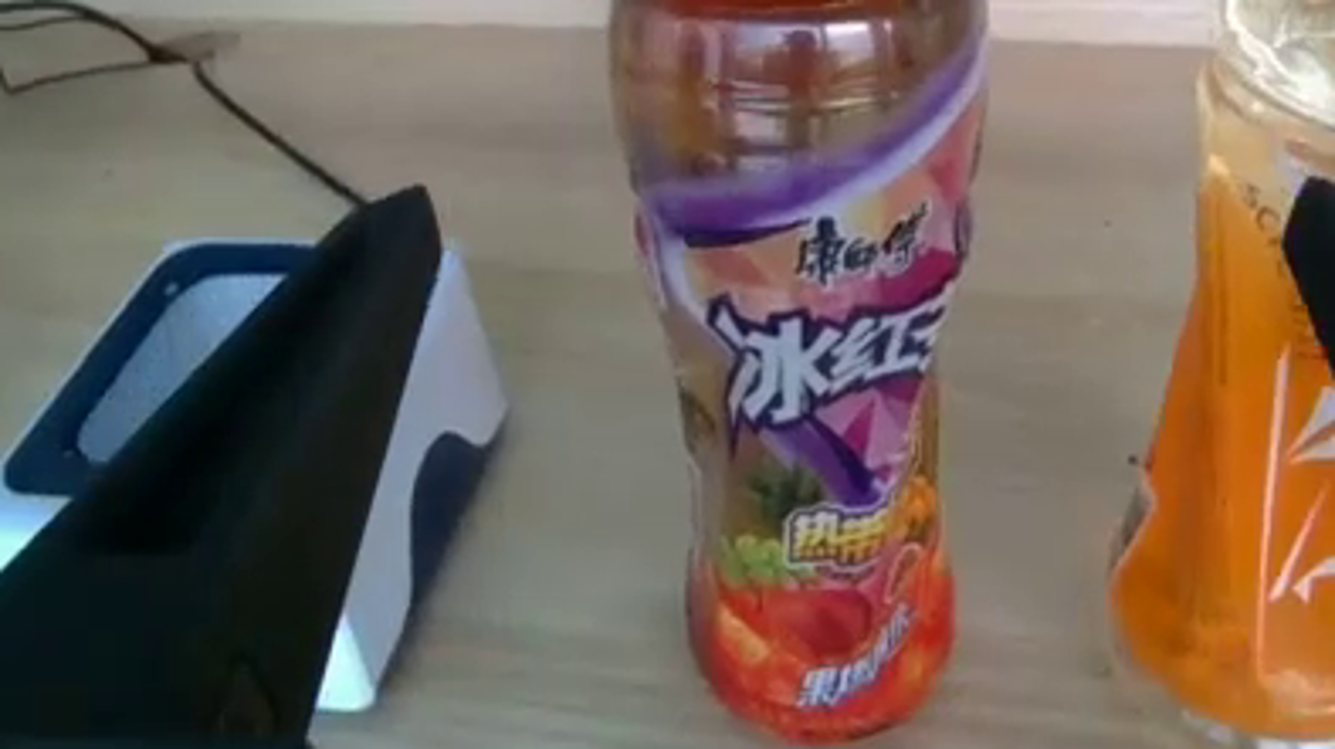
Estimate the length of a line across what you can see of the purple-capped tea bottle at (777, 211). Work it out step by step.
Real size ≈ 5.4 cm
Edge pixels: (635, 211), (970, 211)
Apparent size = 970 - 635 = 335 px
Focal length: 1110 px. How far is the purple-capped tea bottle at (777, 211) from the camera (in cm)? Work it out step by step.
Distance = focal length · real size / apparent size = 1110 · 5.4 / 335 = 17.9 cm
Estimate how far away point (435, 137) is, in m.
0.492
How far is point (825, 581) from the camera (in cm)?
21.7
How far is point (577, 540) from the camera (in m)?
0.303
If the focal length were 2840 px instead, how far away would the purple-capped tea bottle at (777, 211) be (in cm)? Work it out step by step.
Distance = focal length · real size / apparent size = 2840 · 5.4 / 335 = 45.8 cm
